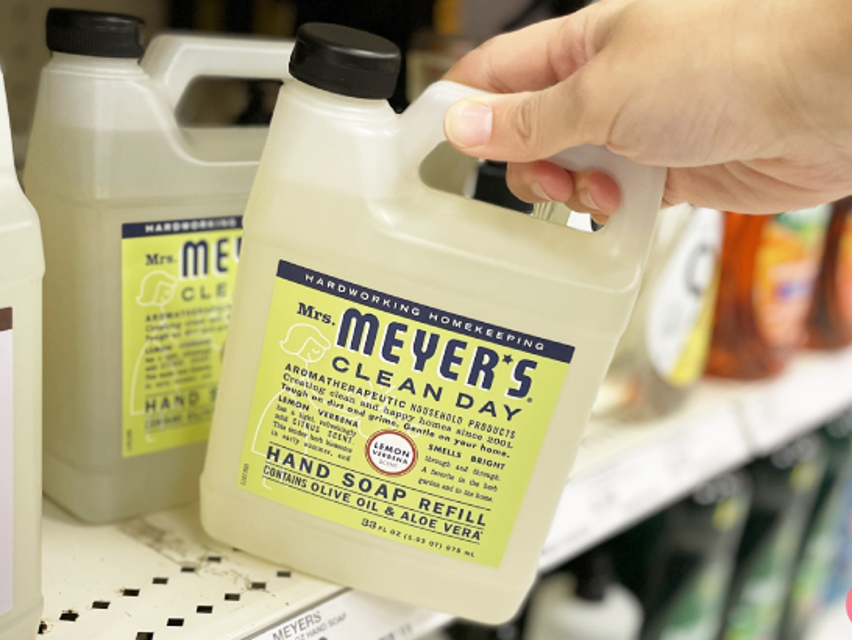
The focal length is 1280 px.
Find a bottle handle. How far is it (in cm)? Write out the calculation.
Pixel: (578, 158)
Edge pixels: (409, 108), (656, 214)
Apparent span = sqrt((656 - 409)^2 + (214 - 108)^2) = 269 px
Actual span ≈ 10.1 cm
Distance = focal length * actual span / apparent span = 1280 * 10.1 / 269 = 48.1 cm
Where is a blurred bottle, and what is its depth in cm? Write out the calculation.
Pixel: (136, 253)
Edge pixels: (122, 515), (141, 24)
Apparent span = sqrt((141 - 122)^2 + (515 - 24)^2) = 491 px
Actual span ≈ 20.4 cm
Distance = focal length * actual span / apparent span = 1280 * 20.4 / 491 = 53.2 cm
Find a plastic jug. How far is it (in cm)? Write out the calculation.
Pixel: (408, 347)
Edge pixels: (389, 42), (412, 600)
Apparent span = sqrt((412 - 389)^2 + (600 - 42)^2) = 558 px
Actual span ≈ 21.3 cm
Distance = focal length * actual span / apparent span = 1280 * 21.3 / 558 = 48.9 cm
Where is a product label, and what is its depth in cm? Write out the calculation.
Pixel: (398, 416)
Edge pixels: (261, 366), (532, 465)
Apparent span = sqrt((532 - 261)^2 + (465 - 366)^2) = 289 px
Actual span ≈ 11.2 cm
Distance = focal length * actual span / apparent span = 1280 * 11.2 / 289 = 49.6 cm
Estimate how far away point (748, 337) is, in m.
0.837
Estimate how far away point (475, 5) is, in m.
0.783
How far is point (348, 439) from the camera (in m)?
0.501
